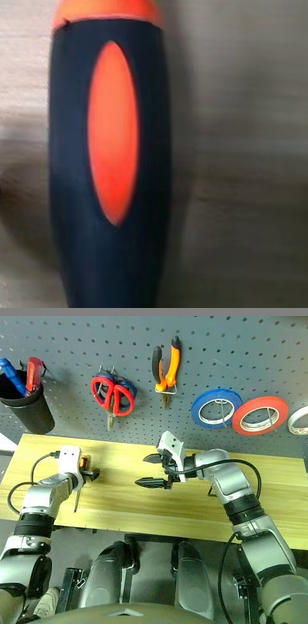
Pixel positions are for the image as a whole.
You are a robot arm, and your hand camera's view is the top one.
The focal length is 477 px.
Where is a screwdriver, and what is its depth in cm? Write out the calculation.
Position in the image: (107, 206)
Opposite edges: (51, 207), (168, 207)
Apparent span = 168 - 51 = 117 px
Actual span ~ 2.3 cm
Distance = focal length * actual span / apparent span = 477 * 2.3 / 117 = 9.4 cm
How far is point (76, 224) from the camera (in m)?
0.091
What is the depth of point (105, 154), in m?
0.089
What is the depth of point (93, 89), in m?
0.091
